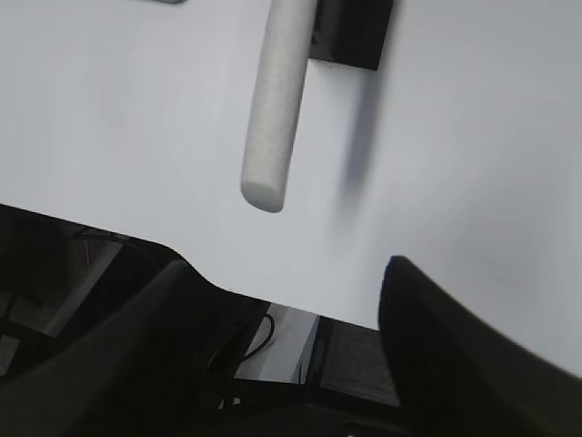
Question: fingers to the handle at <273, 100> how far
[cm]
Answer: About 8.6 centimetres.

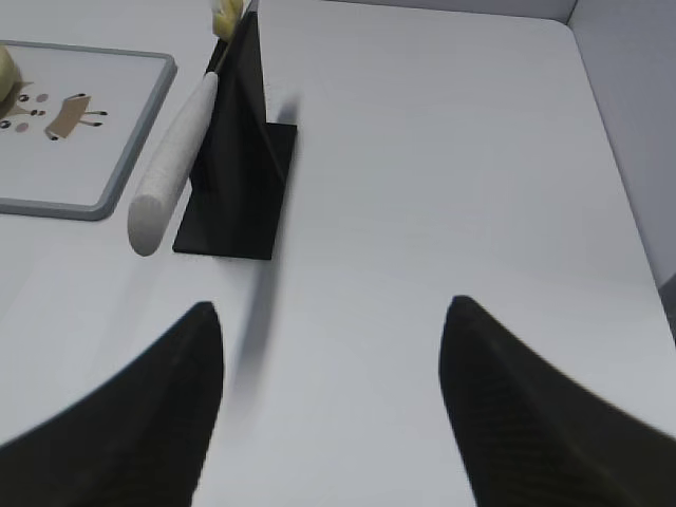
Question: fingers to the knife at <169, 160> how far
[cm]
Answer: About 18.6 centimetres.

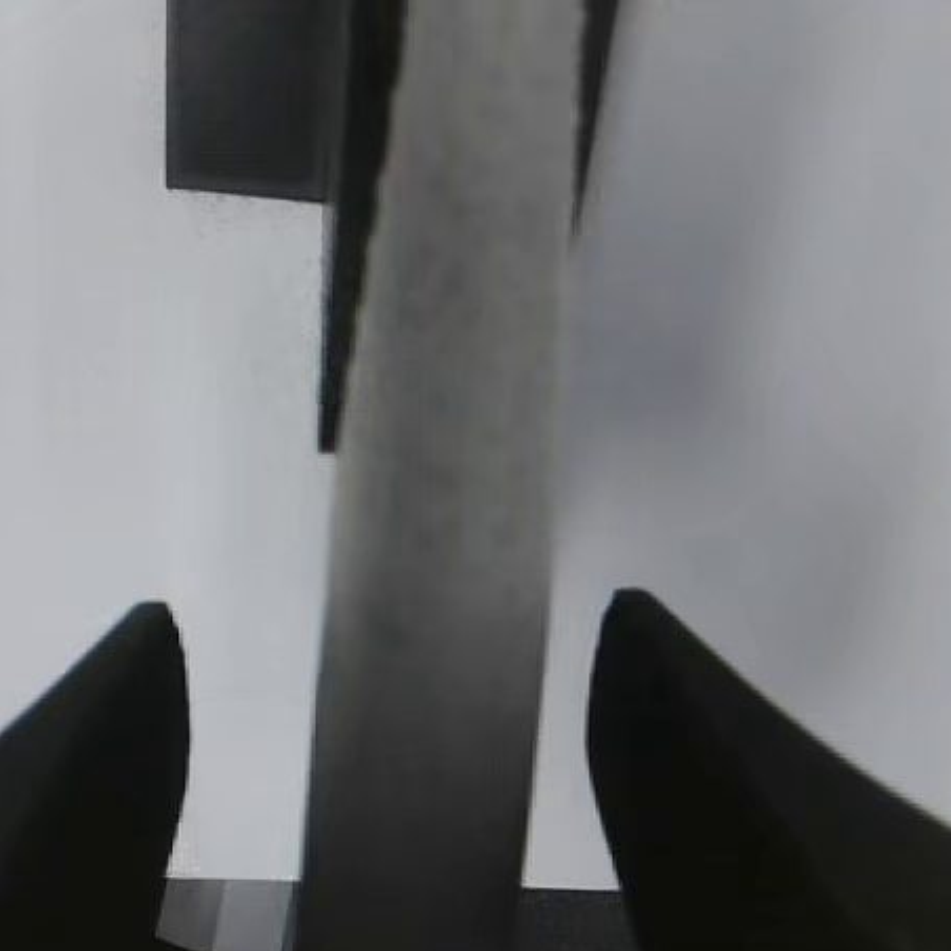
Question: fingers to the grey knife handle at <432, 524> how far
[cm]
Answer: About 5.3 centimetres.

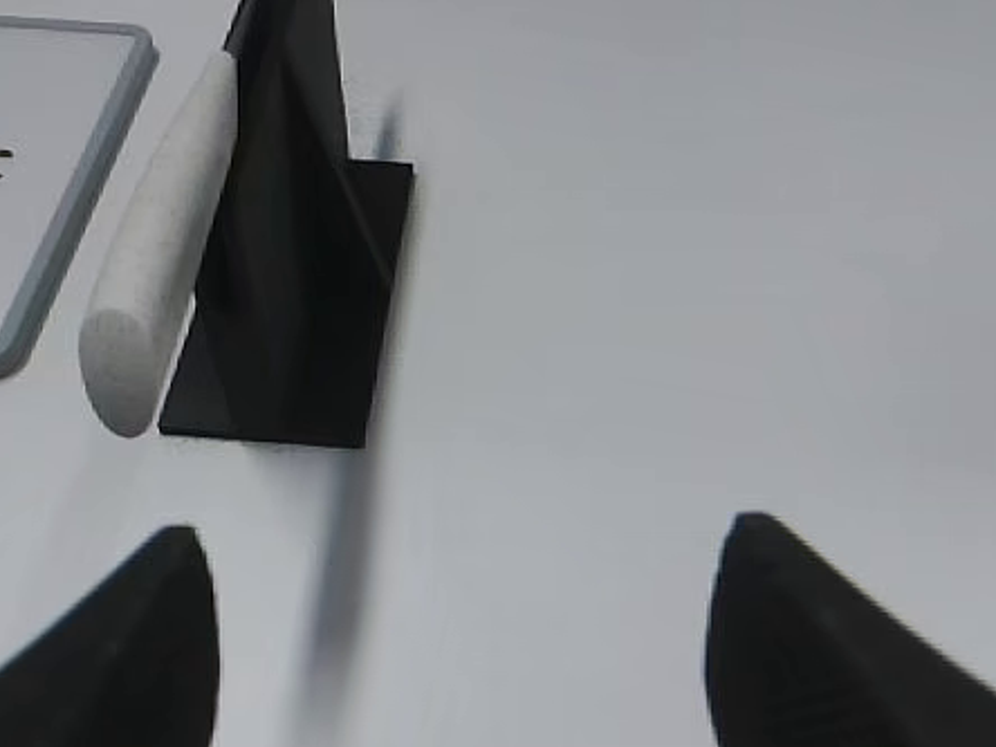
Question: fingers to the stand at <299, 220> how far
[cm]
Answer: About 30.1 centimetres.

